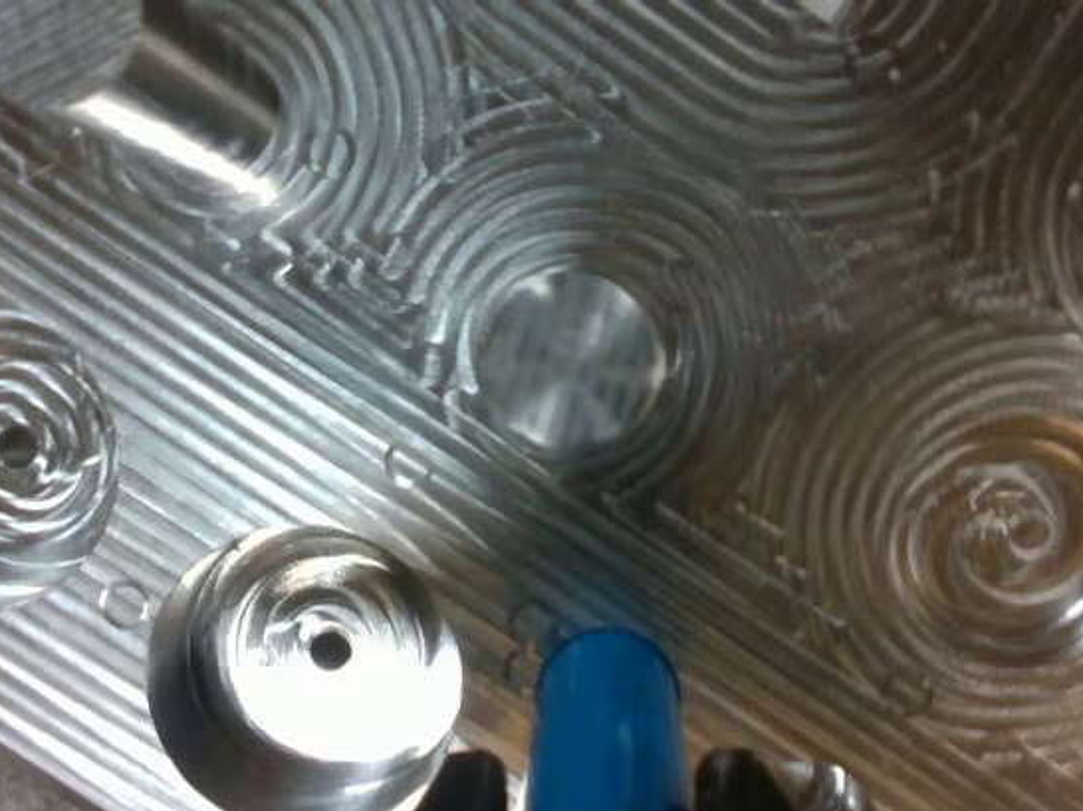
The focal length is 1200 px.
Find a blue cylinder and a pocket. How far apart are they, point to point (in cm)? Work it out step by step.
Blue cylinder: pixel (603, 764), depth ≈ 11.5 cm
Pocket: pixel (306, 675), depth ≈ 16.0 cm
Gap across the image ≈ 3.7 cm
Depth gap = 16.0 - 11.5 = 4.5 cm
Straight-line distance = √(gap across the image² + depth gap²) = √(3.7² + 4.5²) = 5.8 cm
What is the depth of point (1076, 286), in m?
0.15
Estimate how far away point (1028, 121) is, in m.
0.15
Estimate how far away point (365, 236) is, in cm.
14.9
